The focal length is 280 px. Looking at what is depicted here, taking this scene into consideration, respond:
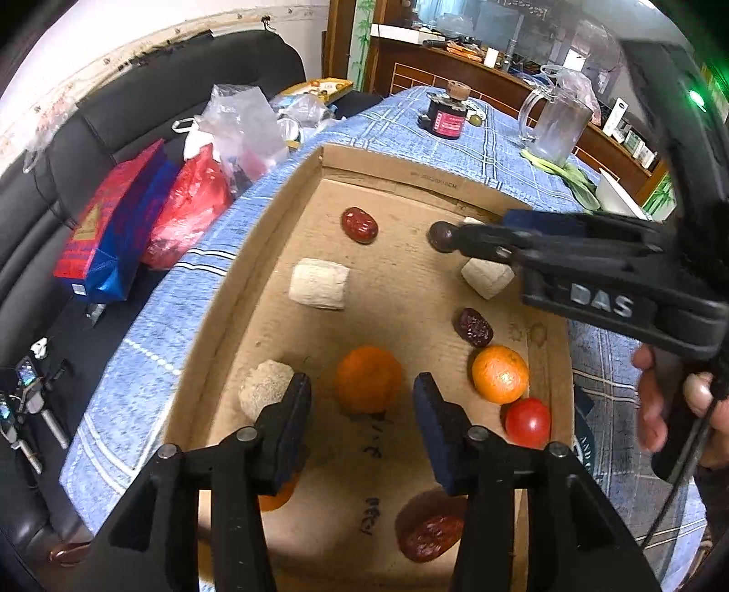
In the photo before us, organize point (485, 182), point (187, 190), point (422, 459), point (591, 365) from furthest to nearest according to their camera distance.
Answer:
point (187, 190), point (485, 182), point (591, 365), point (422, 459)

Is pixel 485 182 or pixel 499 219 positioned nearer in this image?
pixel 499 219

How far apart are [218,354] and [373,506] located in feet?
0.37

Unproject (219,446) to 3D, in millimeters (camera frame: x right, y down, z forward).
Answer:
(-43, 42, 68)

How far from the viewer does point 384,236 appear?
0.688 feet

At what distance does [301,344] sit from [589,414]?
229mm

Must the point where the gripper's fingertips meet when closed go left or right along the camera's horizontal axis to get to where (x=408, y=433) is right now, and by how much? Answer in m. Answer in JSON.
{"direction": "right", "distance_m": 0.025}

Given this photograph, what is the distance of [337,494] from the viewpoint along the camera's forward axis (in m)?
0.12

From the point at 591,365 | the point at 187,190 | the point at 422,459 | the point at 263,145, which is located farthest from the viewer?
the point at 263,145

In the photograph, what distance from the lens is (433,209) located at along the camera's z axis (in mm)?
238

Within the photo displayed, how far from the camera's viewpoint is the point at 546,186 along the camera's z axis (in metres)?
0.32

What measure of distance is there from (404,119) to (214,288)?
353 millimetres

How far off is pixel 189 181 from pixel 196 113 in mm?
437

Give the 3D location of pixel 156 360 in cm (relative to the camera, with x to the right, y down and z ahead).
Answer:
(-12.2, 3.2, 13.0)

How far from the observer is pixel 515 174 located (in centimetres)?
32.1

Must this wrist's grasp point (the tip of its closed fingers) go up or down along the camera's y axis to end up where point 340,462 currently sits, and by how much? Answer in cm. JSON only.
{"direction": "down", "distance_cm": 4.5}

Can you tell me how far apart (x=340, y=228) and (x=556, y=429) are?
0.21m

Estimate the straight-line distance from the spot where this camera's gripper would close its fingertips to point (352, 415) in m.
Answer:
0.03

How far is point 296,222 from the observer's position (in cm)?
20.6

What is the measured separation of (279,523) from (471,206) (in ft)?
0.90

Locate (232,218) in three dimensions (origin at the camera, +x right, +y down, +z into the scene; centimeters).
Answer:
(-10.7, -7.2, 20.3)

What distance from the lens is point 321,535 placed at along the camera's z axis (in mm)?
106

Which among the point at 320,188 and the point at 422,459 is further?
the point at 320,188

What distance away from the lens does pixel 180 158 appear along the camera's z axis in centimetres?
64.0

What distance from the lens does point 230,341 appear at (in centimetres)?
14.3

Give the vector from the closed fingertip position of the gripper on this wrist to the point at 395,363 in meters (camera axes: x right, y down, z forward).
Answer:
(0.016, -0.007, 0.005)

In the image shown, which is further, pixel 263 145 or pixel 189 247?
pixel 263 145
